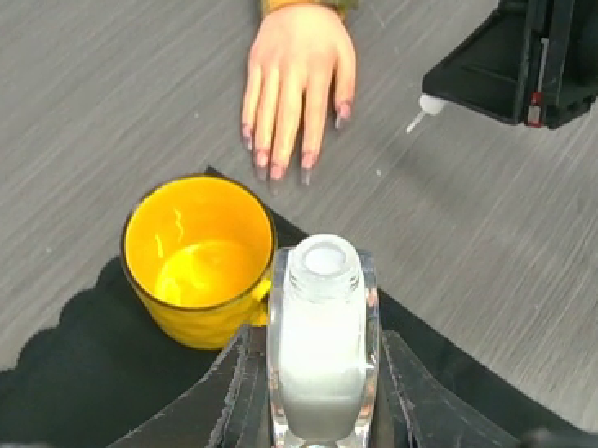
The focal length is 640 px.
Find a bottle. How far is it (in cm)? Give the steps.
Position in the image: (322, 342)
Edge pixels: (268, 345), (376, 345)
Apparent span = 376 − 268 = 108 px
Physical span ≈ 1.9 cm
Depth = focal length × physical span ÷ apparent span = 640 × 1.9 ÷ 108 = 11.3 cm
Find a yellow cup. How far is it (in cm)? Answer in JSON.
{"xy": [198, 244], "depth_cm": 44.3}
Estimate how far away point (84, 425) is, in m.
0.396
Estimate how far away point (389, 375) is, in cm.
11.3
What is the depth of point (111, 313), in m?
0.429
